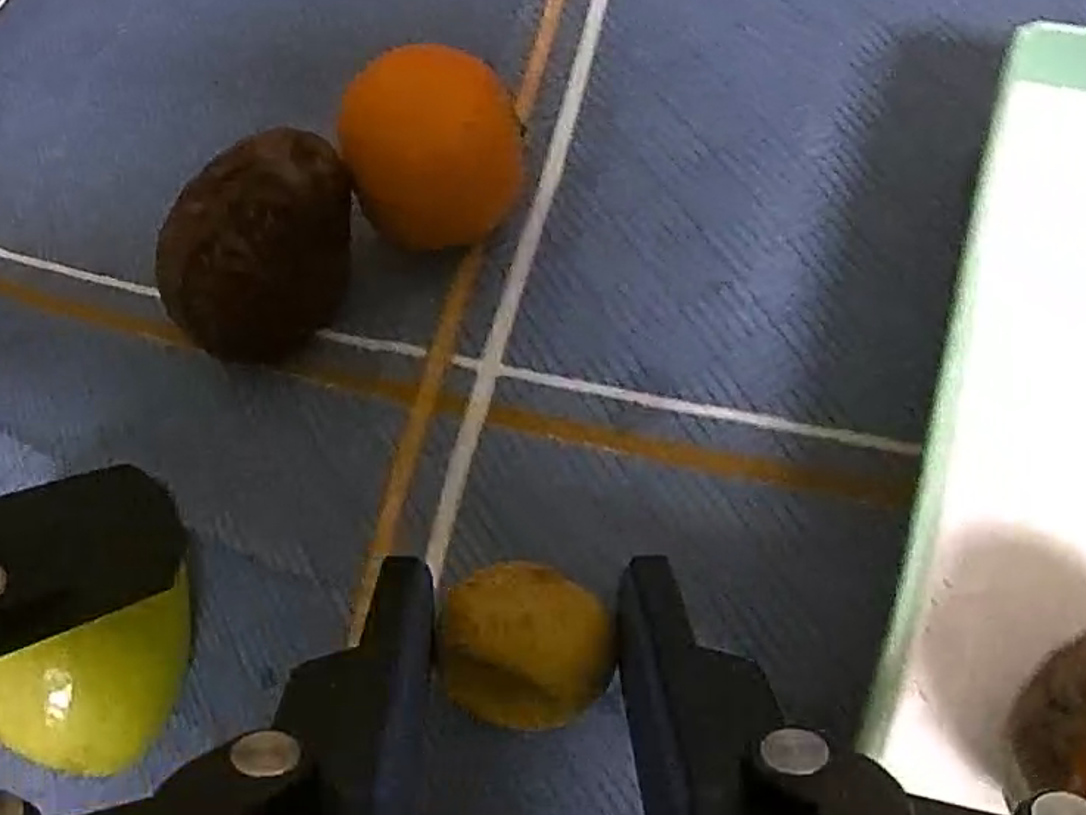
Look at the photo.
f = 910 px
If the gripper ignored the item closer to the image's bottom edge, which of the small brownish-yellow fruit located at x=522, y=638 or the orange fruit located at x=432, y=152 would it pick?
the orange fruit
Reading the picture upward from its lower edge, which comes last, the small brownish-yellow fruit located at x=522, y=638 or the orange fruit located at x=432, y=152?
the orange fruit
If the small brownish-yellow fruit located at x=522, y=638 is to end up where the small yellow fruit located at x=80, y=699 is now, must it go right or left in the camera view?
left
A vertical partition drawn in the image halfway between the orange fruit located at x=432, y=152 and the small yellow fruit located at x=80, y=699 splits the picture in two. Which part holds the orange fruit located at x=432, y=152: left or right?
right
